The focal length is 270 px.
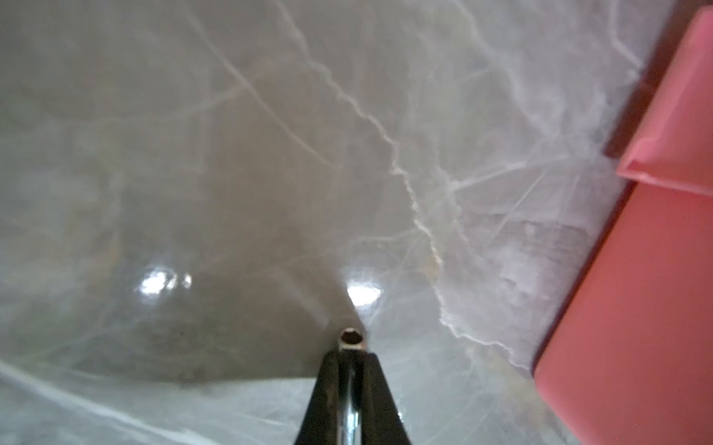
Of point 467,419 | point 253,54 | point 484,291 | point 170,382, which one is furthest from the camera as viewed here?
point 467,419

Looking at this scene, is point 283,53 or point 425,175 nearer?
point 283,53

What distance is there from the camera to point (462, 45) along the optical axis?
0.233 ft

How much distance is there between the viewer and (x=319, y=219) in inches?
3.01

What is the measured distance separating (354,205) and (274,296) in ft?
0.118

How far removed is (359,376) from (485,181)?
0.241ft

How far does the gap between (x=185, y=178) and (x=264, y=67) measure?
0.031m

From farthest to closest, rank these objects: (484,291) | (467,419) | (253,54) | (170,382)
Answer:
(467,419), (484,291), (170,382), (253,54)

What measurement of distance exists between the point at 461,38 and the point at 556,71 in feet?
0.113

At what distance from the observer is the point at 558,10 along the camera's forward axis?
7.5 centimetres

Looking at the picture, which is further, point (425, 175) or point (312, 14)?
point (425, 175)

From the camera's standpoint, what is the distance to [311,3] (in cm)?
5.9

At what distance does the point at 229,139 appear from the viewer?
63mm

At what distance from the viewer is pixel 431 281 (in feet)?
0.317

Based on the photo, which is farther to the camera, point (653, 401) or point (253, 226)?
point (653, 401)

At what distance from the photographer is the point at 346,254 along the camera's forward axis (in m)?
0.083

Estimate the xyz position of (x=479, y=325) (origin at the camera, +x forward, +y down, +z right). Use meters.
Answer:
(0.112, 0.040, 0.051)

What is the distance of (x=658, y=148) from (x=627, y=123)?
0.043ft

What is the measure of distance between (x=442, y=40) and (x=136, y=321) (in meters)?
0.108

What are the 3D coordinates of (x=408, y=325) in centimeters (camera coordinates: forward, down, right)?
(10.1, 3.6, 1.9)

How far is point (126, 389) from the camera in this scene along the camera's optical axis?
0.257 ft

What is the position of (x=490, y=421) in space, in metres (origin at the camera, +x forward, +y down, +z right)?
(0.141, 0.097, 0.069)

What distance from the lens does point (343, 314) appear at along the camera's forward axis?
0.091 metres
